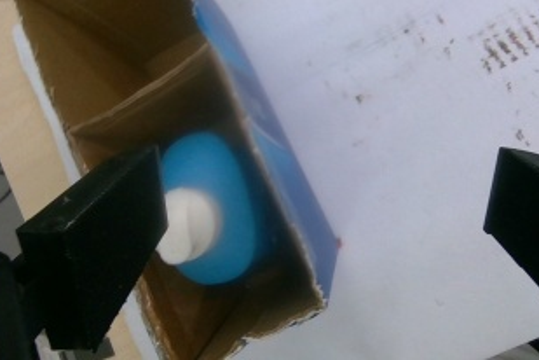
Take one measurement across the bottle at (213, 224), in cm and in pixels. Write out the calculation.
Actual size ≈ 8.1 cm
Edge pixels: (211, 284), (218, 137)
Size in the image = √((218 − 211)² + (284 − 137)²) = 147 px
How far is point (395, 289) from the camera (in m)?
0.34
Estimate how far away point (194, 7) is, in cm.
21.0
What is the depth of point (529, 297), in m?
0.33
